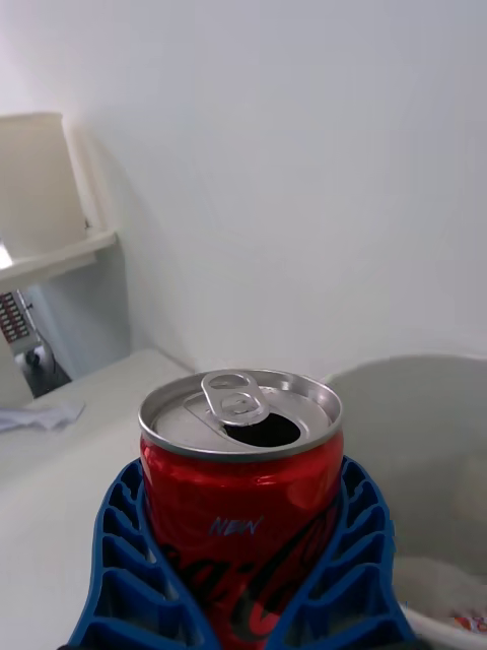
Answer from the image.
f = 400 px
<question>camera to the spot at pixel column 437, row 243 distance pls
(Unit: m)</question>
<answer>0.306</answer>
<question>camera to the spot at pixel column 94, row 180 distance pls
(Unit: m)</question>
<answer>0.817</answer>
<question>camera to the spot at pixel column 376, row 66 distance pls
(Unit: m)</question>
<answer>0.296</answer>
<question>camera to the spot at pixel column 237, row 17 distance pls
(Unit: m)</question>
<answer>0.385</answer>
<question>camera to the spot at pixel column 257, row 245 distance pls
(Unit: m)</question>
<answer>0.491</answer>
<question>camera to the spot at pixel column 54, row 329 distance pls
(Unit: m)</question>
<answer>1.677</answer>
